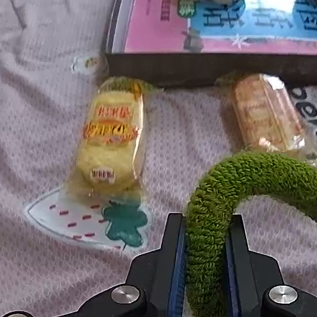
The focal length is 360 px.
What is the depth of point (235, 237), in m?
0.107
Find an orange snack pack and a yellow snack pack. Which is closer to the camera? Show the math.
Orange snack pack: at (265, 115), depth ≈ 24.0 cm
Yellow snack pack: at (113, 141), depth ≈ 21.5 cm
Compare the depths: 21.5 < 24.0
Answer: yellow snack pack
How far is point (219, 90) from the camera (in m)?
0.287
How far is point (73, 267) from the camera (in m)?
0.181
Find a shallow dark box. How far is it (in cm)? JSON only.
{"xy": [271, 60], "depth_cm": 27.6}
